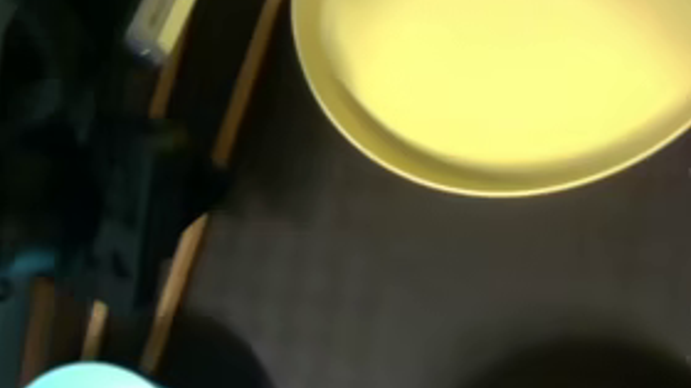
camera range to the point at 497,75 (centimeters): 34.4
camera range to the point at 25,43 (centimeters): 23.1
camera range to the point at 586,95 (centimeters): 33.2
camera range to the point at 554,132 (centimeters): 33.2
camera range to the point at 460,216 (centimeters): 33.9
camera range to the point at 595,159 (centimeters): 32.1
